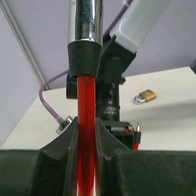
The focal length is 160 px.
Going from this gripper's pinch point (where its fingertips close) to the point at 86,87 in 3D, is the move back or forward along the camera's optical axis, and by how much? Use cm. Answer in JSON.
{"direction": "back", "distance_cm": 4.7}

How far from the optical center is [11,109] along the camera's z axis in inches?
24.30

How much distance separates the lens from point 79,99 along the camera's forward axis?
0.104 meters

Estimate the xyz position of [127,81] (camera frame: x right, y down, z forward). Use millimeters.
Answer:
(124, -68, 677)

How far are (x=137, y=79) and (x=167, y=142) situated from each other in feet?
1.100

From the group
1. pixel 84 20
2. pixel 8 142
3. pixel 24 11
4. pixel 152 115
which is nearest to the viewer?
pixel 84 20

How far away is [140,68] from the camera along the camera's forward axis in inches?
29.38

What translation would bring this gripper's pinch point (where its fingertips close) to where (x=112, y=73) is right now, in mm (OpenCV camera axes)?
(38, -68, 157)

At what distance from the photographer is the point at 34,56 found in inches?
29.92

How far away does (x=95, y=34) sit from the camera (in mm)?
99

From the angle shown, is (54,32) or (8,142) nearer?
(8,142)

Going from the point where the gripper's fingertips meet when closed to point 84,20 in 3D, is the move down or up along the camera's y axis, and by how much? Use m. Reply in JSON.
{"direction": "up", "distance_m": 0.067}

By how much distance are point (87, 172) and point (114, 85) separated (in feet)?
0.816

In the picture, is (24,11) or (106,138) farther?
(24,11)

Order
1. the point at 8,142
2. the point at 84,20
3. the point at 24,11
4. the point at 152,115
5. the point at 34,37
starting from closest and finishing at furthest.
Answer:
the point at 84,20
the point at 152,115
the point at 8,142
the point at 24,11
the point at 34,37

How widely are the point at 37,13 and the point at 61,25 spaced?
110 millimetres

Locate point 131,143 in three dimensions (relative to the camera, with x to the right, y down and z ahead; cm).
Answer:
(6.8, 9.2, 32.5)

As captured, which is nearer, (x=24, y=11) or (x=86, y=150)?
(x=86, y=150)

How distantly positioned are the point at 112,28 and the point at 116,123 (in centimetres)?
18.8

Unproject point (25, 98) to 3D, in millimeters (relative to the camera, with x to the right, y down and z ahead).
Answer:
(-330, 1, 703)

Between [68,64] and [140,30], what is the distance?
0.538 m

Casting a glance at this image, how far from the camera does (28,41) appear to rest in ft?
2.372

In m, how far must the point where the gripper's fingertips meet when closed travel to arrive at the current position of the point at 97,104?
0.194

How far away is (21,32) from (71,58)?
72.8 cm

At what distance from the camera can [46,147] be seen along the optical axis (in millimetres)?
79

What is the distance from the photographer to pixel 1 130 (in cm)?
55.5

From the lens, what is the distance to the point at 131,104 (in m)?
0.547
